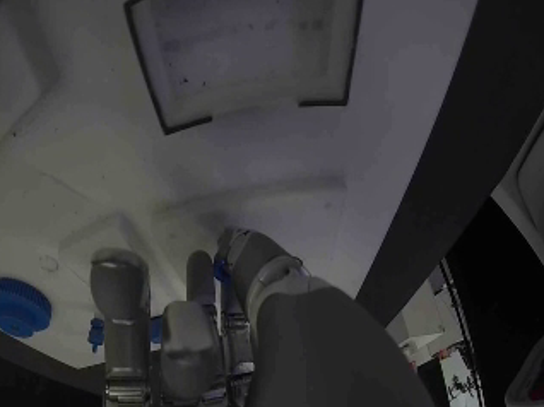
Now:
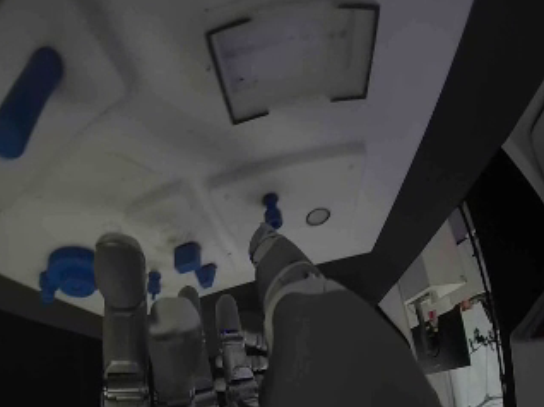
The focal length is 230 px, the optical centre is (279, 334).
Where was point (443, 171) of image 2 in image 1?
[434, 216]
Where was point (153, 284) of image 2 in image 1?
[95, 334]
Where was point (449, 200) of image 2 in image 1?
[439, 247]
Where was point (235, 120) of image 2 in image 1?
[168, 128]
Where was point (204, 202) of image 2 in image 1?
[149, 242]
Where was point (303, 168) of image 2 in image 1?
[267, 204]
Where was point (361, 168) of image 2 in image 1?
[340, 208]
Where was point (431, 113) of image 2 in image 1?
[426, 142]
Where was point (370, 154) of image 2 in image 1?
[351, 191]
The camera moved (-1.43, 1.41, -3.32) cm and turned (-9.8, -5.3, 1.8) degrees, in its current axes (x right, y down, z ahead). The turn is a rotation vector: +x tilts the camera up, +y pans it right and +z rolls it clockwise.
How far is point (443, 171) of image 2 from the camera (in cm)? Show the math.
Same point in image 1: (434, 216)
Lens distortion: too large to triangulate
Estimated depth ≈ 15.6 cm
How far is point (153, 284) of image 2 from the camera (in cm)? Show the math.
Same point in image 1: (95, 334)
Lens distortion: too large to triangulate
Estimated depth ≈ 19.7 cm
